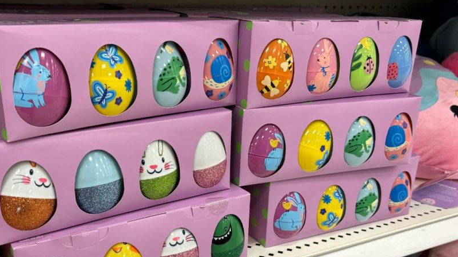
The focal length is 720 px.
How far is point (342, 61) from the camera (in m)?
1.11
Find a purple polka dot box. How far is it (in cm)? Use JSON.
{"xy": [92, 69], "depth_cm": 91.7}
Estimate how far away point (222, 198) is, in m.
1.06
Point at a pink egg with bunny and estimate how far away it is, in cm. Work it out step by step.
Pixel: (41, 88)
Edge pixels: (37, 48), (44, 126)
Size in pixels = √((44 - 37)² + (126 - 48)²) = 78 px
True size ≈ 9.7 cm
Distance = focal length × true size / size in pixels = 720 × 9.7 / 78 = 89.5 cm
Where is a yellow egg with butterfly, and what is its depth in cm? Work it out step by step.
Pixel: (112, 81)
Edge pixels: (110, 43), (113, 115)
Size in pixels = √((113 - 110)² + (115 - 43)²) = 72 px
True size ≈ 9.4 cm
Distance = focal length × true size / size in pixels = 720 × 9.4 / 72 = 94.0 cm
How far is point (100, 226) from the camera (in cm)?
96.6
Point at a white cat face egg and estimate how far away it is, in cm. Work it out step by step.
Pixel: (27, 196)
Edge pixels: (27, 161), (27, 230)
Size in pixels = 230 - 161 = 69 px
True size ≈ 8.8 cm
Distance = focal length × true size / size in pixels = 720 × 8.8 / 69 = 91.8 cm
